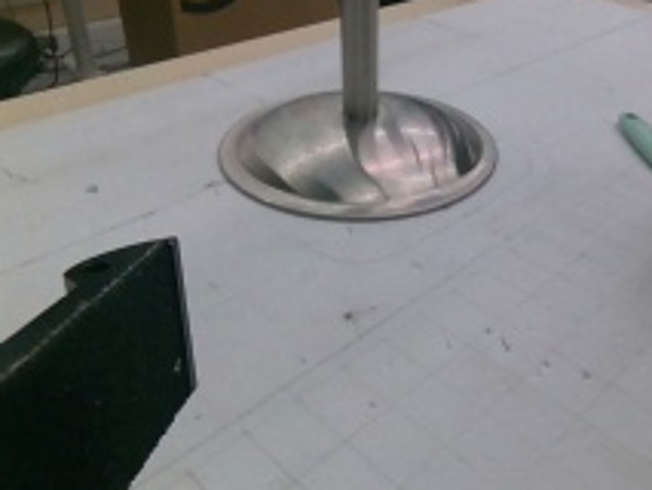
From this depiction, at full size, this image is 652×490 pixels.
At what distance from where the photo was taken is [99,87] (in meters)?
0.451

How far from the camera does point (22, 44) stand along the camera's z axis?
44.14 inches

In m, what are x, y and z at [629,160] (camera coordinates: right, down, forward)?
(0.173, -0.048, 0.357)

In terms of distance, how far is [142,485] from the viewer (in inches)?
7.89

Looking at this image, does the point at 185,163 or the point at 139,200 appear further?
the point at 185,163

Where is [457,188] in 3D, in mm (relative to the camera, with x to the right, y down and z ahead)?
(66, -28, 326)

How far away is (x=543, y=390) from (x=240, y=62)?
0.350m

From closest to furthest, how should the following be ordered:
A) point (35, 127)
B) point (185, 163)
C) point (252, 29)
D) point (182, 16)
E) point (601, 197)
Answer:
point (601, 197) → point (185, 163) → point (35, 127) → point (182, 16) → point (252, 29)

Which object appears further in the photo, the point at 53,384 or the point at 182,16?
the point at 182,16

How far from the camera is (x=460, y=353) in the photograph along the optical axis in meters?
0.237

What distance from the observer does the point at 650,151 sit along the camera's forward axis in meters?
0.354

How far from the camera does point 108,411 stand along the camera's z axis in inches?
3.13

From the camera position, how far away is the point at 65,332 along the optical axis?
7.2 cm

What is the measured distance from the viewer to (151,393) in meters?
0.089

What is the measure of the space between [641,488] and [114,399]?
16.7 cm

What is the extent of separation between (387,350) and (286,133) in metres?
0.168

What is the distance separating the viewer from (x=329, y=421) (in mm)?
215

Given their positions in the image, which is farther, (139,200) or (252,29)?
(252,29)

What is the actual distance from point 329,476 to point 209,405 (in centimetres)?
4.8

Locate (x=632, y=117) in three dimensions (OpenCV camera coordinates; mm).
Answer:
(188, -79, 384)

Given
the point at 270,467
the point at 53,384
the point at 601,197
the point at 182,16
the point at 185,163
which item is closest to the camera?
the point at 53,384

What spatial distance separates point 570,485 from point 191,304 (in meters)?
0.152

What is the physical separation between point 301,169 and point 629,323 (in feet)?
0.574
